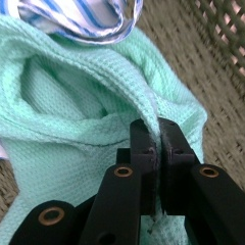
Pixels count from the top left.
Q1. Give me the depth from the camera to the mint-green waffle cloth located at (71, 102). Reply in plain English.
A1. The distance from the camera to the mint-green waffle cloth located at (71, 102) is 11.4 centimeters.

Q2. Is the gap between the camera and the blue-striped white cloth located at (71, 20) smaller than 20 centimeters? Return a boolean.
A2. true

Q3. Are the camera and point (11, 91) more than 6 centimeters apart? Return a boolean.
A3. true

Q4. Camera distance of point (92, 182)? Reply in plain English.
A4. The distance between the lens and point (92, 182) is 11.1 centimeters.

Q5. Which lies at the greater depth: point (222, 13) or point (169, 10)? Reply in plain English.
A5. Ranking point (222, 13) and point (169, 10) by depth, the farther comes out as point (169, 10).

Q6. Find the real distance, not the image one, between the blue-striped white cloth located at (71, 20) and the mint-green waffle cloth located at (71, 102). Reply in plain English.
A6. The segment joining the blue-striped white cloth located at (71, 20) and the mint-green waffle cloth located at (71, 102) has a length of 3.9 centimeters.

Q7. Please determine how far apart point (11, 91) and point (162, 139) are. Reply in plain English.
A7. The straight-line distance between point (11, 91) and point (162, 139) is 7.2 centimeters.

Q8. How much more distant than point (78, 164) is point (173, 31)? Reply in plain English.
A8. The offset in depth of point (173, 31) relative to point (78, 164) is 4.4 centimeters.

